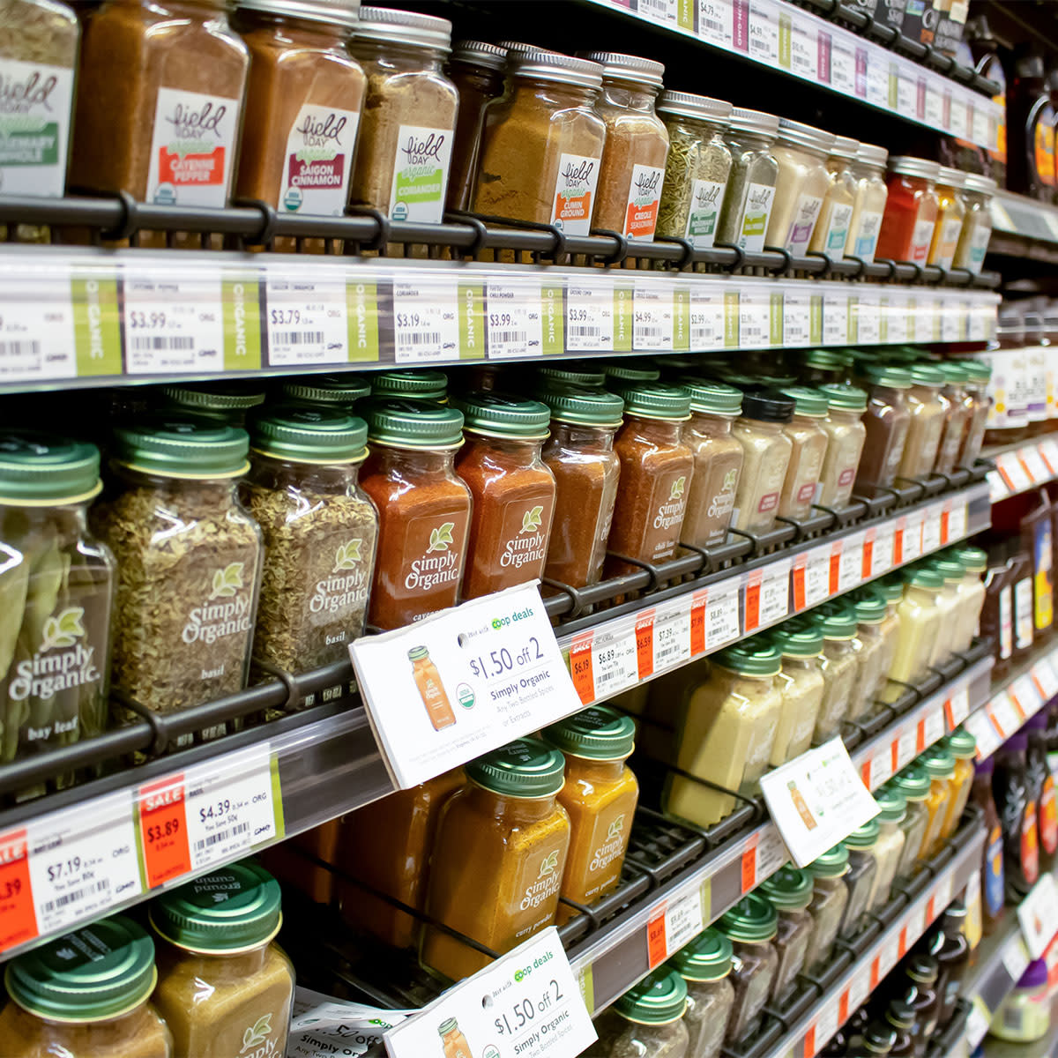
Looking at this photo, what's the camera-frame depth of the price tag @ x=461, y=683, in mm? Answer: The depth is 777 mm.
